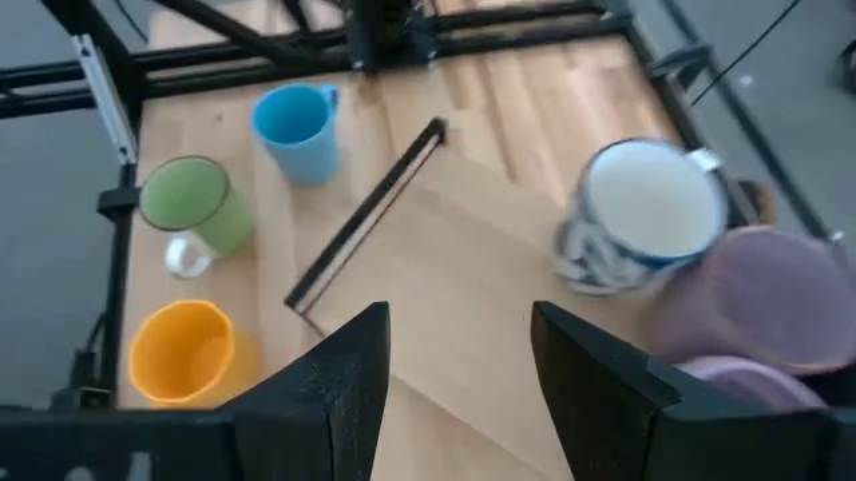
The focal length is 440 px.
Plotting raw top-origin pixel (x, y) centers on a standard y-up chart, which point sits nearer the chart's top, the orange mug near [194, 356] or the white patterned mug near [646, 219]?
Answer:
The orange mug
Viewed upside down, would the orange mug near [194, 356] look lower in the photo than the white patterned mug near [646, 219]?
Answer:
No
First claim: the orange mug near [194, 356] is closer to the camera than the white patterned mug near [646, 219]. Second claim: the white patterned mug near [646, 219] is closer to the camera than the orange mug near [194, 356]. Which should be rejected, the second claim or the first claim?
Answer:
The first claim
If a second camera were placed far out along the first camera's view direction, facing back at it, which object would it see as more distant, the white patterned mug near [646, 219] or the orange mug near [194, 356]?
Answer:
The white patterned mug
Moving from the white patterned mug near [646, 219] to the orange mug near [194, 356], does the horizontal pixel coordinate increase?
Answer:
No
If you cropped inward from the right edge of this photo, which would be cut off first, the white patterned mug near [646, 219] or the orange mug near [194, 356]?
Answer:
The white patterned mug
